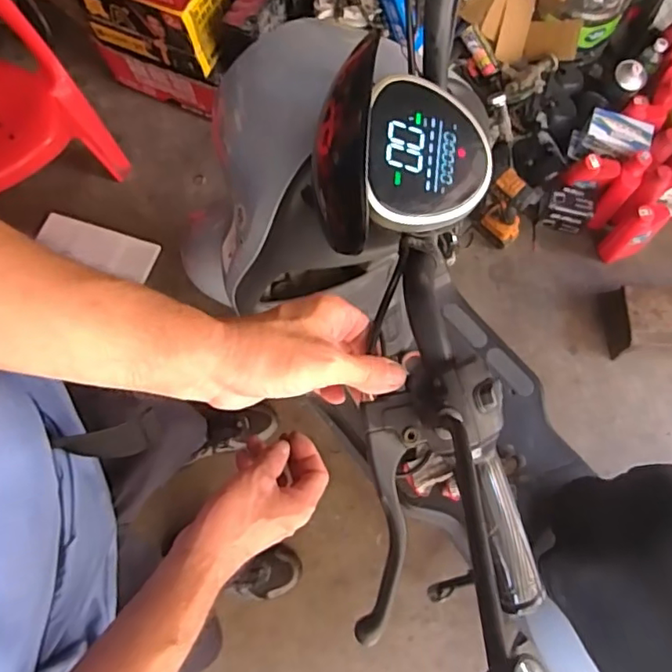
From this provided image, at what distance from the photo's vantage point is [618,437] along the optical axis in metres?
1.381

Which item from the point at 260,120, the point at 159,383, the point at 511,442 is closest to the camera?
the point at 159,383

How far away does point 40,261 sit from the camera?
0.323 meters

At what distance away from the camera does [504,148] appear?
61.33 inches

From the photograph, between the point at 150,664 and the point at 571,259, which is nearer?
the point at 150,664

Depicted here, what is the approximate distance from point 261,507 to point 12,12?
1.429 metres

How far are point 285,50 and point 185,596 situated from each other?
57.4 cm

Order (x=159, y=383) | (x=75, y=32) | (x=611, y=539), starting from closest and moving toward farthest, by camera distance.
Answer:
1. (x=159, y=383)
2. (x=611, y=539)
3. (x=75, y=32)

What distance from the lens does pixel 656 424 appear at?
4.501ft

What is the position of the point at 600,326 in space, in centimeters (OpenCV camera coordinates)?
(71.3, -2.7, 145.3)

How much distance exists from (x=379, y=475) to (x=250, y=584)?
3.330 feet

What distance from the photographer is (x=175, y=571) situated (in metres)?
0.408

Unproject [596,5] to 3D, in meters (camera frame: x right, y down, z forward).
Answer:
(0.712, -0.903, 1.418)

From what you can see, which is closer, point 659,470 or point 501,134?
point 659,470

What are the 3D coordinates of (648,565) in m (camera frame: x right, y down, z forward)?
(0.333, 0.244, 0.587)

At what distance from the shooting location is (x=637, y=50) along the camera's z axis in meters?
1.626

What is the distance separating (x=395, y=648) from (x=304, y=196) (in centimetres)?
115.7

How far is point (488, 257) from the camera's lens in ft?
5.154

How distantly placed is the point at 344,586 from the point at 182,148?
123.5 cm

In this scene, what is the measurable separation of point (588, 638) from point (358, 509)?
770 mm

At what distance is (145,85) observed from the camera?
168.0 centimetres

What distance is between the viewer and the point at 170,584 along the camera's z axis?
0.402 metres

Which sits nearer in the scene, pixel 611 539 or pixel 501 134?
pixel 611 539
